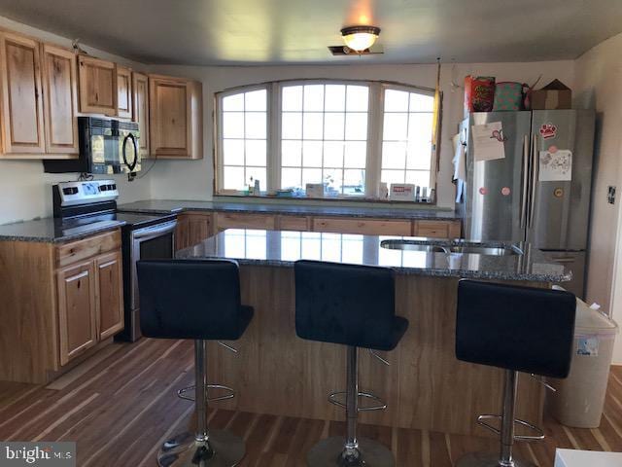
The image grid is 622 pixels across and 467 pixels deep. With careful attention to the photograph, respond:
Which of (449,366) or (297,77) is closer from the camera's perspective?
(449,366)

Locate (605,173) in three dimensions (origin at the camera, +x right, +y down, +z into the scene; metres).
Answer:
(2.16, -0.44, 3.89)

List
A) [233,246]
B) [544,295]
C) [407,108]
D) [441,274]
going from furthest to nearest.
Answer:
[407,108], [233,246], [441,274], [544,295]

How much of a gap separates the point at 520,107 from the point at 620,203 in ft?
3.60

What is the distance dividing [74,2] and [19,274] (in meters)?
1.65

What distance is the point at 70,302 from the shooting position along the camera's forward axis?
330cm

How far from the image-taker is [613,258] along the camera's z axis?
12.0 ft

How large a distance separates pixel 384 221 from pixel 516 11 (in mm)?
2044

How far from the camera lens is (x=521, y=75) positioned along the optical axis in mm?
4824

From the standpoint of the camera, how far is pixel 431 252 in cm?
280

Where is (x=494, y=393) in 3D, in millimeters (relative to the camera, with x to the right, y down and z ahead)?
(918, 801, 2668)

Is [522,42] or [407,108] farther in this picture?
[407,108]

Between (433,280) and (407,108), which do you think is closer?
(433,280)

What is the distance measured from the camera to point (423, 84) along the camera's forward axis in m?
5.02

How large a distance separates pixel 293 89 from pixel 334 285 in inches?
139

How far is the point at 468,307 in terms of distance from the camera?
82.7 inches

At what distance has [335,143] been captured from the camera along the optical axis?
532 centimetres

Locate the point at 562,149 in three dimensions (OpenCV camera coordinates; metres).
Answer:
(1.91, -0.64, 4.04)

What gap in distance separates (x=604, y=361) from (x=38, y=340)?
3210mm

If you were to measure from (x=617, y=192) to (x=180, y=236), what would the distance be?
141 inches

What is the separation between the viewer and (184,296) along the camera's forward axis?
226cm

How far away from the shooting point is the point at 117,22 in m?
3.61

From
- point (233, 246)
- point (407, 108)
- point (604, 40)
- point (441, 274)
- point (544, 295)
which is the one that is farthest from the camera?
point (407, 108)
